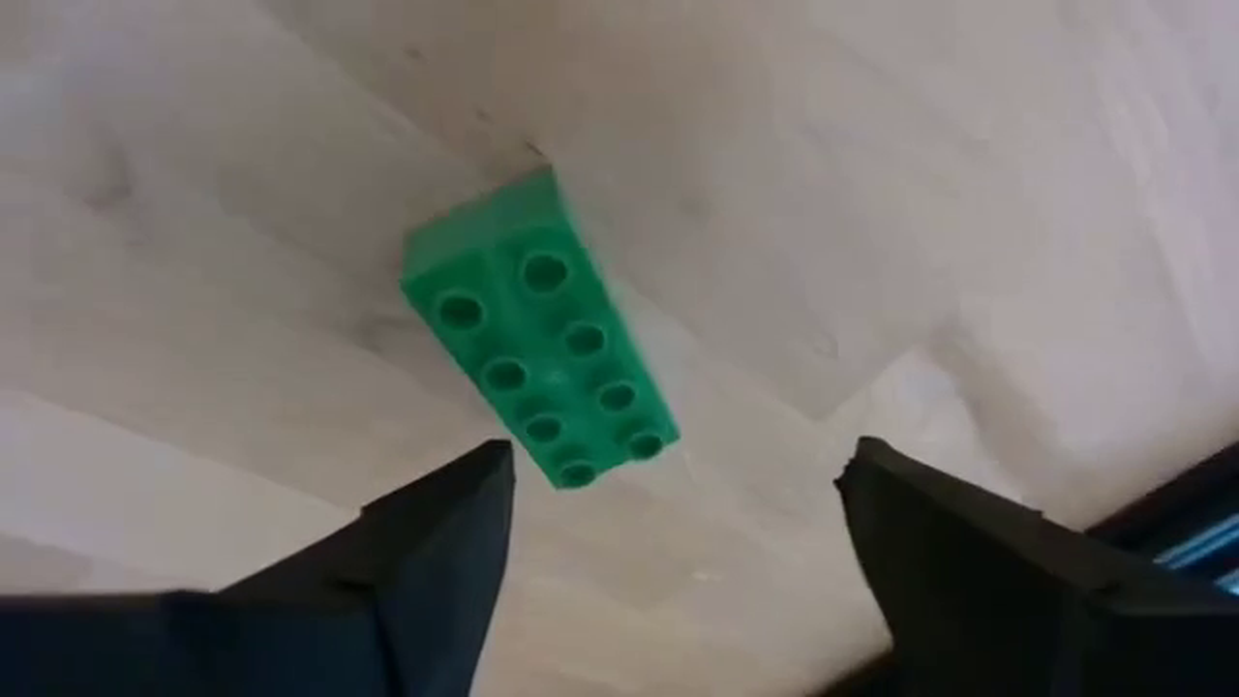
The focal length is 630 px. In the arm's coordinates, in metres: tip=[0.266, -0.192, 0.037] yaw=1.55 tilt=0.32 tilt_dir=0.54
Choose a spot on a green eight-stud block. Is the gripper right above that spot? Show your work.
Green eight-stud block: at (543, 359)
Spot straight below the gripper: (635, 326)
Offset right in the picture ≈ -0.021 m
Offset up in the picture ≈ 0.017 m (measured parallel to the ground, though from here the point appears below the landing spot)
Picture right, in the arm's axes = (cos(yaw), sin(yaw)) = (cos(1.55), sin(1.55)) = (0.021, 1.000)
Picture up, in the arm's axes = (-sin(yaw), cos(yaw)) = (-1.000, 0.021)
Move = offset right × picture right + offset up × picture up = -0.021 × (0.021, 1.000) + 0.017 × (-1.000, 0.021) = (-0.017, -0.021) m
Target = tip + move = (0.266, -0.192) + (-0.017, -0.021) = (0.249, -0.213) m
Distance to move = √((-0.017)² + (-0.021)²) = 0.027 m
Lined up (within 0.02 m)? 0.027 ≥ 0.02, so no
